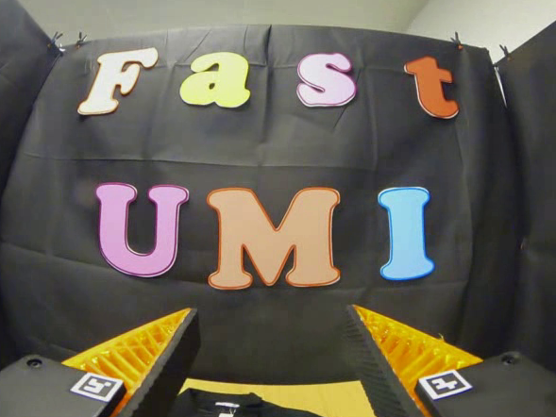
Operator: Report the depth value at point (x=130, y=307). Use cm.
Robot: Approximately 52.9 centimeters.
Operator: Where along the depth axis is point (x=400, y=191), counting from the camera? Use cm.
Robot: Approximately 56.7 centimeters.
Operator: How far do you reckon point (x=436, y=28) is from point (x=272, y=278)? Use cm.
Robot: Approximately 109.6 centimeters.
